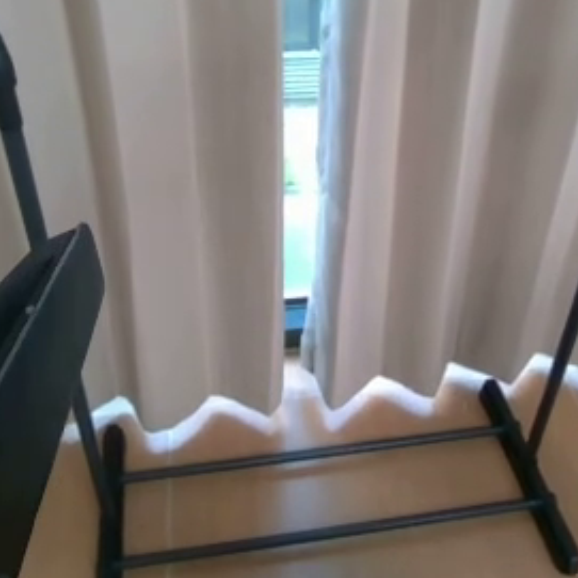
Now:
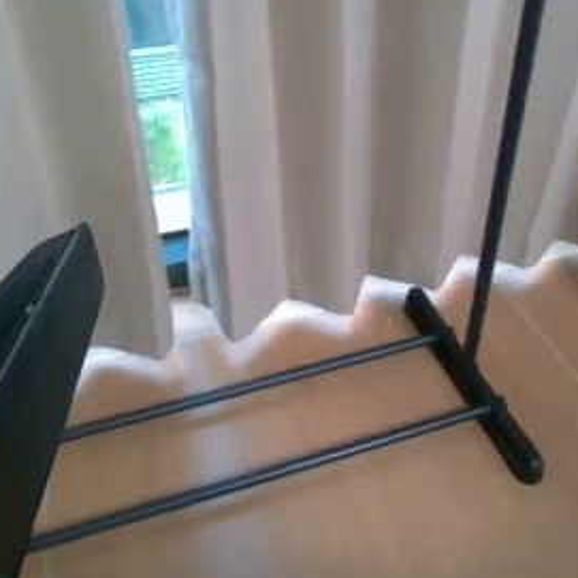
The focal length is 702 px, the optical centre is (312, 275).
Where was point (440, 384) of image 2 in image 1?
[502, 473]
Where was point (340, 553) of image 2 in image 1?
out of view
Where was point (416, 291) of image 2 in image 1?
[492, 382]
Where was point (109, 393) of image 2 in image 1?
[222, 438]
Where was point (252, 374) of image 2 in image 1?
[343, 439]
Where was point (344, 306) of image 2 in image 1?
[428, 388]
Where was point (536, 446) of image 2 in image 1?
[577, 543]
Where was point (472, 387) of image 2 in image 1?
[529, 480]
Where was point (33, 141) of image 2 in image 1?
[196, 243]
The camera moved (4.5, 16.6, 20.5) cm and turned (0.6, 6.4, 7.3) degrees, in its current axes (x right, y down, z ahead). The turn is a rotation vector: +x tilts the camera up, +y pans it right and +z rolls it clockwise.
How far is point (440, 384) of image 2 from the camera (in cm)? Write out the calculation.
Match in image 1: (502, 473)
Lens distortion: small
With the camera's turn undone = (502, 473) rotated by (-0.6, -6.4, -7.3) degrees = (444, 456)
Shift in y = 456 - 384 = 72 px
Pixels from centre = 456 - 275 = 181 px
Depth = (focal length * move down - pixels from centre * move ahead) / shift = (702 * 16.6 - 181 * 20.5) / 72 = (11653.2 - 3710.5) / 72 = 7942.7 / 72 = 110.3 cm
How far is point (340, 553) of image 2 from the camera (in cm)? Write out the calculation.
Match in image 1: out of view, so can't triangulate
Depth ~ 89.1 cm
